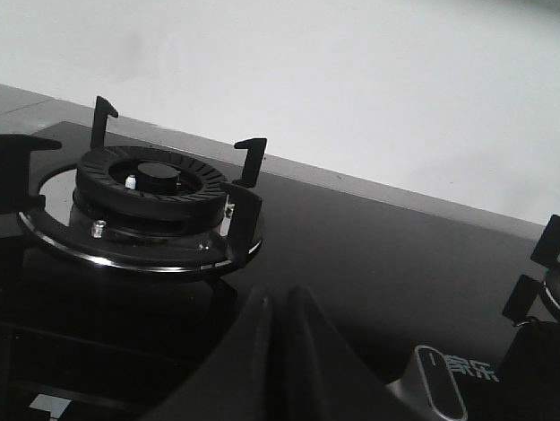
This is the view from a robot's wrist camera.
### Find the distance between the silver dial and the camera. Report lengths in centimeters. A rough figure will do. Write numbers in words.
eighteen centimetres

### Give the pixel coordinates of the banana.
no banana visible

